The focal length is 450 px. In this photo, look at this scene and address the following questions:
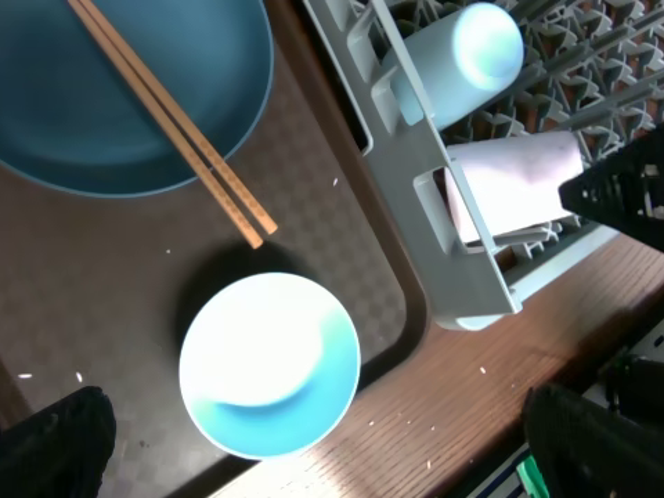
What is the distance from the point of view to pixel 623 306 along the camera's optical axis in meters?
0.48

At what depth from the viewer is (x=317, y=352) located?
344 mm

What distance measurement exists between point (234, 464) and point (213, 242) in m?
0.16

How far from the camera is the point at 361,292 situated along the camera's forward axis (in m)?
0.37

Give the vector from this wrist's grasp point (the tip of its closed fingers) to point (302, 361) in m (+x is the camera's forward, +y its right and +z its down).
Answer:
(0.249, -0.019, 0.052)

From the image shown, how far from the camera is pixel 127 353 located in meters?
0.30

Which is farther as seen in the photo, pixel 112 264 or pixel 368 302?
pixel 368 302

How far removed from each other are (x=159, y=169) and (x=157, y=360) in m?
0.13

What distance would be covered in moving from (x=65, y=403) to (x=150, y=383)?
0.25 m

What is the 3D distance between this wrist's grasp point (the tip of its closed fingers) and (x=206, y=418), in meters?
0.22

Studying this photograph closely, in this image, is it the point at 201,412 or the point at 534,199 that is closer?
the point at 201,412

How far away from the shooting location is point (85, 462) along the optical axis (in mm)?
85

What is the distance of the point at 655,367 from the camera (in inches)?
16.13

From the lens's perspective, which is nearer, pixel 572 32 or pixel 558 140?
pixel 558 140

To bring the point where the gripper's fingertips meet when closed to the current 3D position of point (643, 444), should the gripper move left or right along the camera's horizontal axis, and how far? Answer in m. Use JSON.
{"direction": "right", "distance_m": 0.051}

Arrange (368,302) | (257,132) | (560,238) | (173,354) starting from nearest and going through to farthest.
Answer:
(173,354)
(257,132)
(368,302)
(560,238)

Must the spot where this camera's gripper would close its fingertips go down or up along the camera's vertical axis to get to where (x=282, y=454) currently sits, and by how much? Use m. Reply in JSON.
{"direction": "down", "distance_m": 0.100}

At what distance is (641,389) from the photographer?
1.325ft

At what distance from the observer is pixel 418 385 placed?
386mm

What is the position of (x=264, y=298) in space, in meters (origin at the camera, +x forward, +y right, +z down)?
(0.322, -0.048, 0.035)

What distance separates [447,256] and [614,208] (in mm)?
134

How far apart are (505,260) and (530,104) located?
0.493ft

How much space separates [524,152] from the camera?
0.32 meters

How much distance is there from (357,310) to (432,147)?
0.460 ft

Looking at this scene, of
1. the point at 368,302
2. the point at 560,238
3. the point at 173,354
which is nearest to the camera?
the point at 173,354

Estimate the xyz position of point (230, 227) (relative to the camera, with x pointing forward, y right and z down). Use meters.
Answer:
(0.334, -0.076, -0.016)

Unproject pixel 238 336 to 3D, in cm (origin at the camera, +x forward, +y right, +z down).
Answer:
(32.7, -6.9, 6.4)
